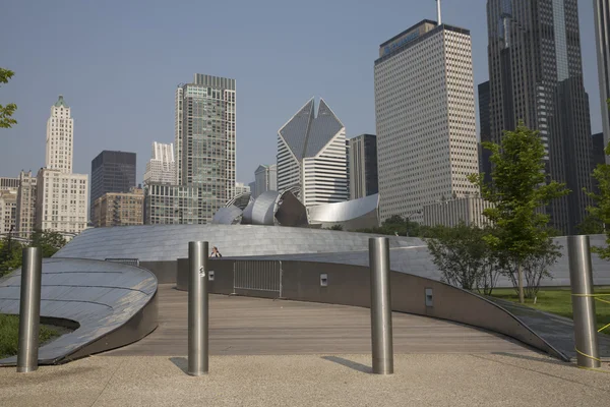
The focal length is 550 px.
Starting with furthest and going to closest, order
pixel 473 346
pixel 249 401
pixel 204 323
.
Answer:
pixel 473 346
pixel 204 323
pixel 249 401

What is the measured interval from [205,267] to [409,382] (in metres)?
2.64

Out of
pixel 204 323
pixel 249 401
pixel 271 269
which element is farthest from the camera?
pixel 271 269

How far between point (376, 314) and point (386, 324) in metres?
0.15

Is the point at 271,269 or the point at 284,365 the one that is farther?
the point at 271,269

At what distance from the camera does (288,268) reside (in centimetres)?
1642

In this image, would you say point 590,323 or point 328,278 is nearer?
point 590,323

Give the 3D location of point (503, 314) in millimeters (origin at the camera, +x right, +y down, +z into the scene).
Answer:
(3259, 1825, 8945)

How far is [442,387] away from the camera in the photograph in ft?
17.5

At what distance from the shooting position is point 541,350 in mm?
7508

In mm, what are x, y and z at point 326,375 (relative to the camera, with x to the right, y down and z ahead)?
(237, 1869, 5918)

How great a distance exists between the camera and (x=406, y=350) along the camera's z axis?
7688 mm

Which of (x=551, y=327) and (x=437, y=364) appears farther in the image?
(x=551, y=327)

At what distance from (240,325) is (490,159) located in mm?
9347

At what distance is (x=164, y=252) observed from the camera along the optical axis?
34625mm

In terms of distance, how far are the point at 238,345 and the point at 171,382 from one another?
267 cm

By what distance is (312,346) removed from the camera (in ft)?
26.7

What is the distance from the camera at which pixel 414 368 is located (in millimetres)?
6285

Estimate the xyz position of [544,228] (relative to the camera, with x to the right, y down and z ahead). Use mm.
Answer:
(7391, 769, 16844)

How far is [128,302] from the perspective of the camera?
9.67m

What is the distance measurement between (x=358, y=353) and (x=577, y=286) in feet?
9.47

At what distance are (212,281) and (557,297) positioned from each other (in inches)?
442

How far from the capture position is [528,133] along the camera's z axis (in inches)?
614
